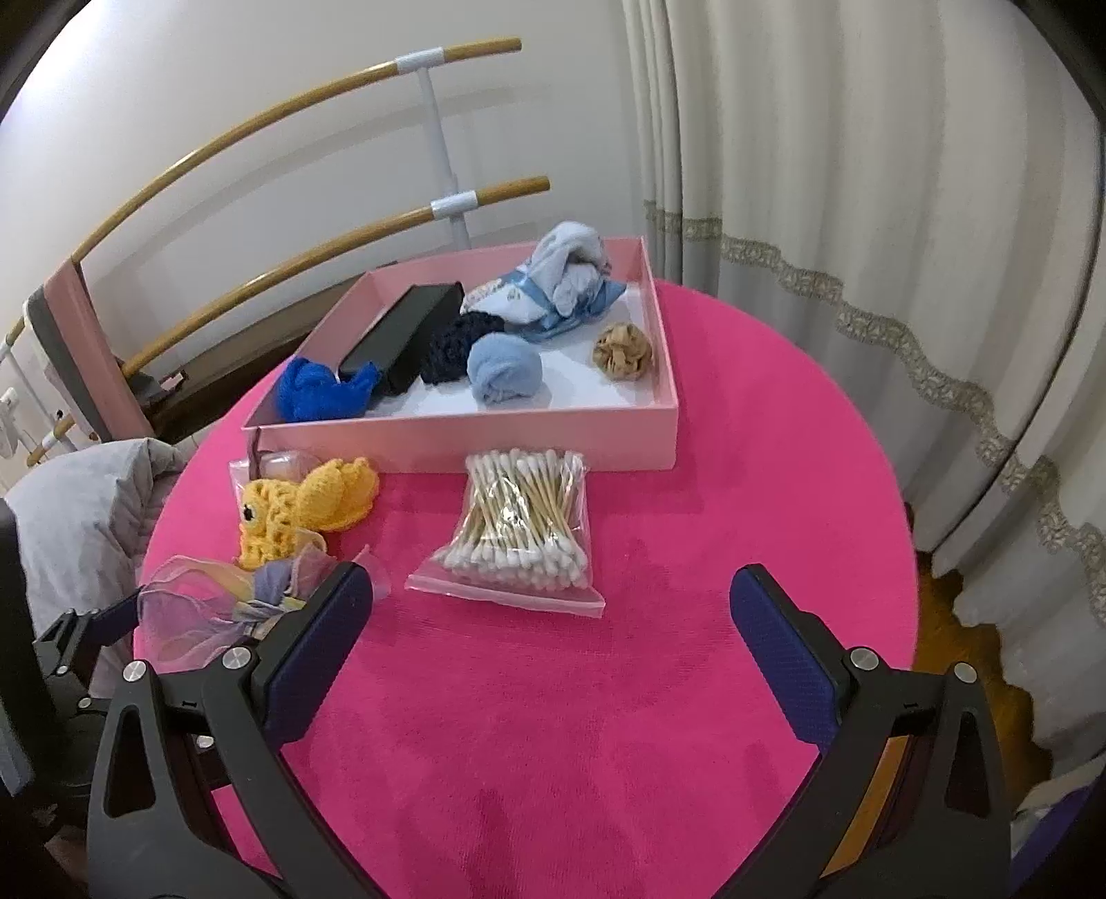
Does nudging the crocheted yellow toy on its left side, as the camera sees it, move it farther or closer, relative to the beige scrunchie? closer
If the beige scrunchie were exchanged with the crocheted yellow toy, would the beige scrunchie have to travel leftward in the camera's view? yes
